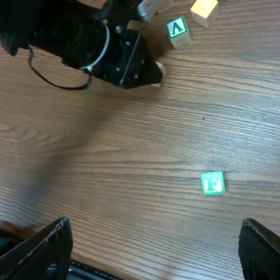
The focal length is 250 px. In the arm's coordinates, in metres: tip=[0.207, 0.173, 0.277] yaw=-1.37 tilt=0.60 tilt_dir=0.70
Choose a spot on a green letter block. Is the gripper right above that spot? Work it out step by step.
Green letter block: pixel (213, 183)
Where the gripper would land: (214, 181)
Error right in the image ≈ -0.001 m
Error up in the image ≈ -0.003 m
Image right, in the arm's axes = (cos(yaw), sin(yaw)) = (cos(-1.37), sin(-1.37)) = (0.199, -0.980)
Image up, in the arm's axes = (-sin(yaw), cos(yaw)) = (0.980, 0.199)
Move = error right × image right + error up × image up = -0.001 × (0.199, -0.980) + (-0.003) × (0.980, 0.199) = (-0.003, 0.000) m
New position = tip + move = (0.207, 0.173) + (-0.003, 0.000) = (0.204, 0.173) m
Length of the move = √((-0.003)² + 0.000²) = 0.003 m
Lined up (within 0.02 m)? 0.003 < 0.02, so yes
